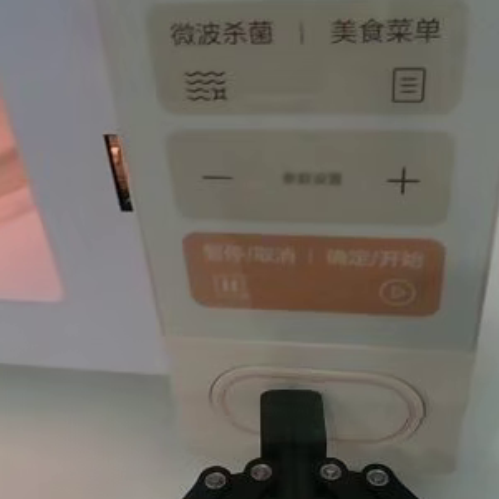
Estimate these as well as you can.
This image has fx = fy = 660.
Give me the longest visible dimension of the orange key @ <310, 276>.
A: 3.0cm
B: 6.0cm
C: 1.5cm
D: 0.8cm
Answer: B
what depth is the cream pill-shaped button @ <367, 398> at
A: 9.5cm
B: 17.2cm
C: 56.4cm
D: 31.2cm
Answer: B
Find the depth of the orange key @ <310, 276>.
A: 21.5cm
B: 15.2cm
Answer: B
